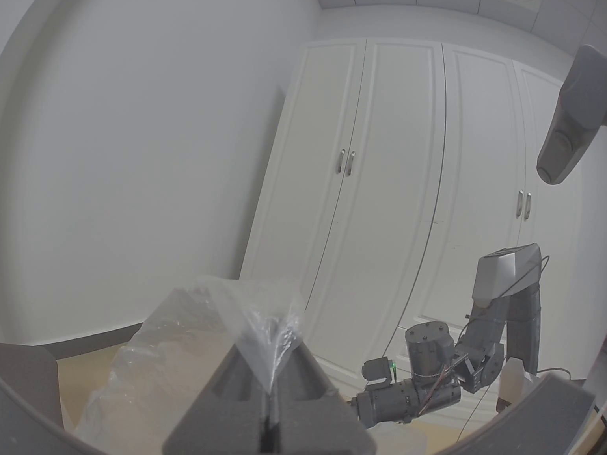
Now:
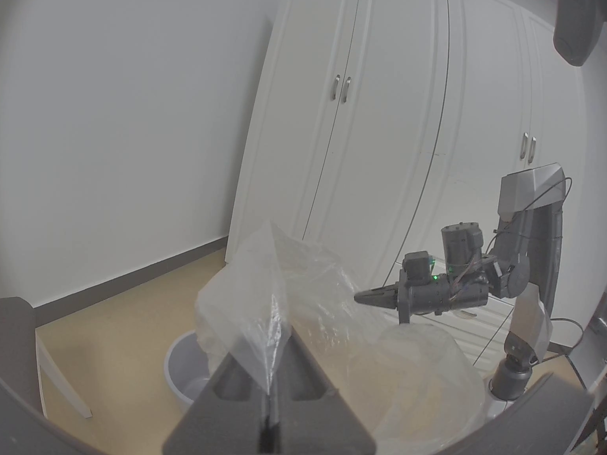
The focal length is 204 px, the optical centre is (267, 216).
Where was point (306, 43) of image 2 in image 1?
[315, 117]
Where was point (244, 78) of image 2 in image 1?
[256, 146]
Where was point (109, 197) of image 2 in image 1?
[123, 252]
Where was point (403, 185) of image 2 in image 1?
[404, 254]
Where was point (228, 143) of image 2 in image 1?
[238, 206]
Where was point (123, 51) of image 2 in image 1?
[148, 118]
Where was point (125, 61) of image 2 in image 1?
[149, 127]
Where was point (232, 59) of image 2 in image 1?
[246, 128]
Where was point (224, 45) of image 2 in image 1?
[240, 114]
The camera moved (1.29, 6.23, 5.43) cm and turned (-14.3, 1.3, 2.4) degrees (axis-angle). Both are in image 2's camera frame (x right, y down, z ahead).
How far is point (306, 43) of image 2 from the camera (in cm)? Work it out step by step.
In image 1: (315, 117)
Lens distortion: too large to triangulate
Depth ~ 72.9 cm
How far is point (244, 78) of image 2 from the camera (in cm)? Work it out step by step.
In image 1: (256, 146)
Lens distortion: too large to triangulate
Depth ~ 103.5 cm
